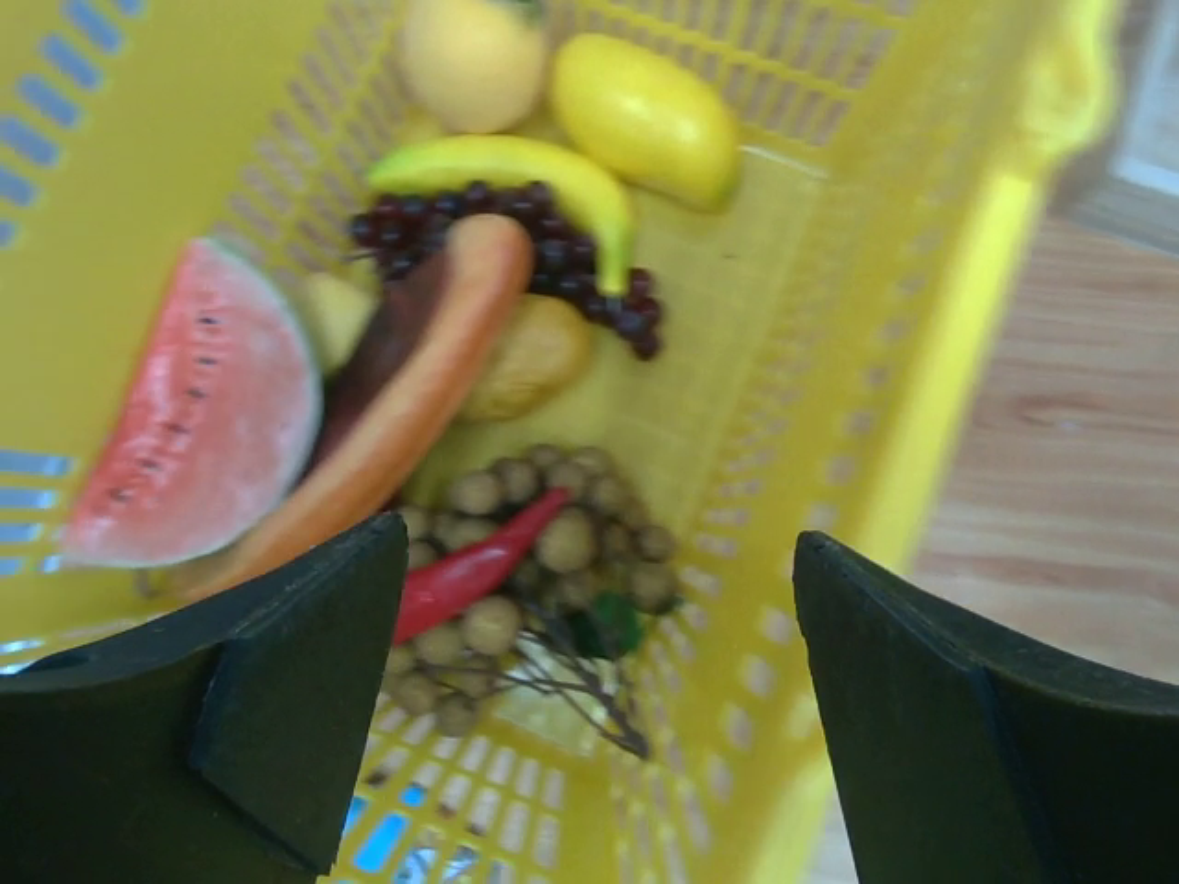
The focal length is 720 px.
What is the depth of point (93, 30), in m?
0.25
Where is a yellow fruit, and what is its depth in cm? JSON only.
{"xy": [636, 111], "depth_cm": 38.4}
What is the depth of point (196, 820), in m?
0.07
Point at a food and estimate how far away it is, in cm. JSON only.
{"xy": [207, 450], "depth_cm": 32.5}
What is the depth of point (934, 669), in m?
0.09
